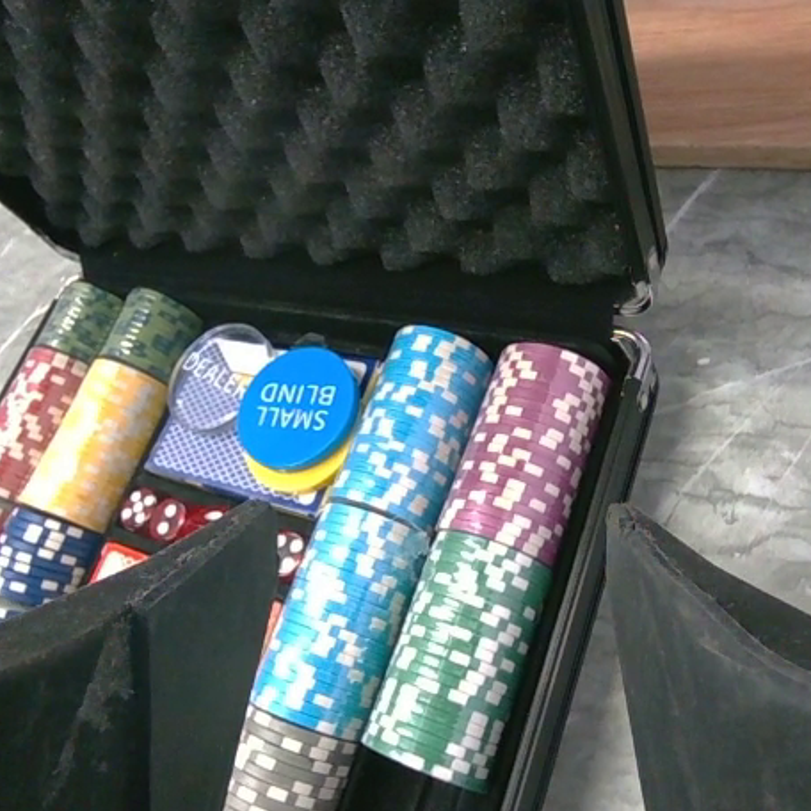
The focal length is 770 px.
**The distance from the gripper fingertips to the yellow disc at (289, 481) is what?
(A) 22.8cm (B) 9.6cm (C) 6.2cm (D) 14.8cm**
(D)

